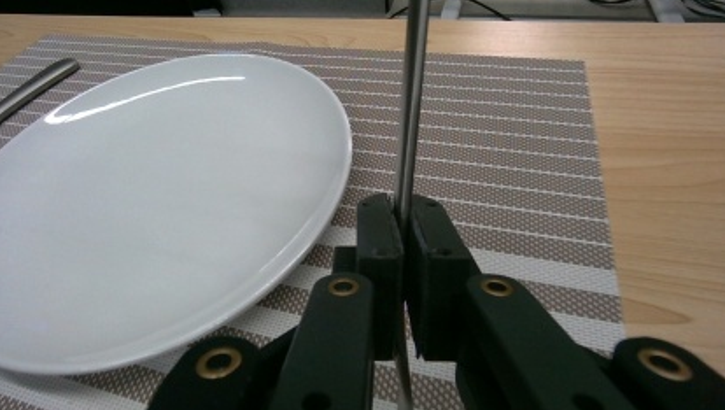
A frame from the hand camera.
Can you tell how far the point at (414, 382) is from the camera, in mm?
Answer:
134 mm
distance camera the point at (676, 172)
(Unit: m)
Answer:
0.181 m
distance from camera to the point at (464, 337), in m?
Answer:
0.074 m
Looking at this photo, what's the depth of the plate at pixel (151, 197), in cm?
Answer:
19.9 cm
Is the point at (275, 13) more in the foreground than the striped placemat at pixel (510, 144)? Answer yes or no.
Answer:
no
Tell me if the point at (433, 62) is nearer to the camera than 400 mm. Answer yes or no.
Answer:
yes
